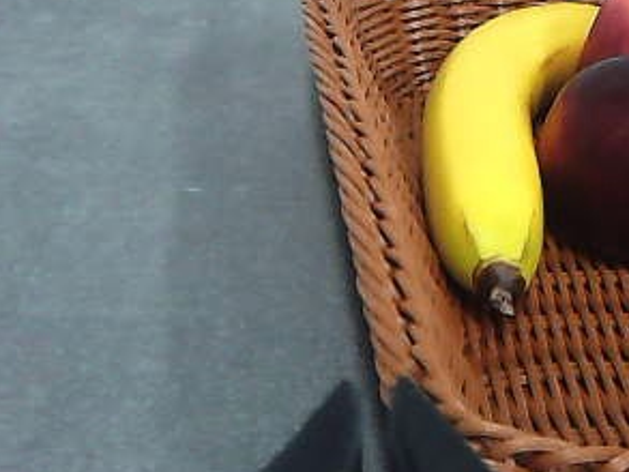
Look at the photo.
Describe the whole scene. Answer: A brown woven basket on the right holds a yellow banana and some dark red, round fruit that is partly out of view. The basket sits on a plain grey-blue surface that fills the left side. Two dark gripper tips show at the bottom edge.
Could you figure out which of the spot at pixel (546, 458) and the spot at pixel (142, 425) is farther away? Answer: the spot at pixel (142, 425)
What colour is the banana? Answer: The banana is yellow, with a dark brown tip.
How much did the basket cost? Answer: Can't tell from the photo.
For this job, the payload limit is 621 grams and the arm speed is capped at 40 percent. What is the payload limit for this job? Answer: The payload limit is 621 grams.
